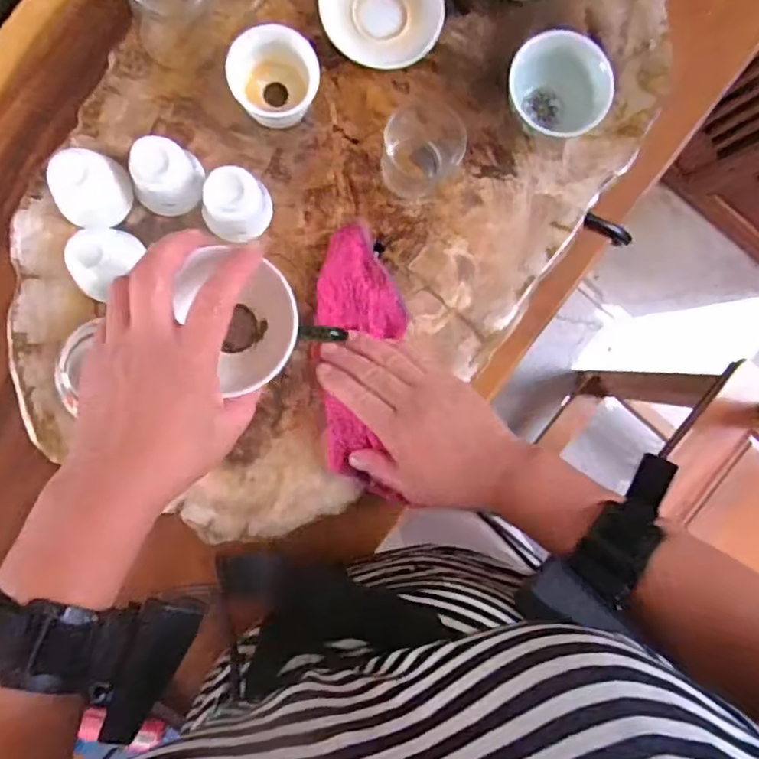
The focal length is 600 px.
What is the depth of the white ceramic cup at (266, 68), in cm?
43.7
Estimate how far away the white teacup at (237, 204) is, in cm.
43.3
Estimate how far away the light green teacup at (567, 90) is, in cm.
45.2
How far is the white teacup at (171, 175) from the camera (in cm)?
42.6
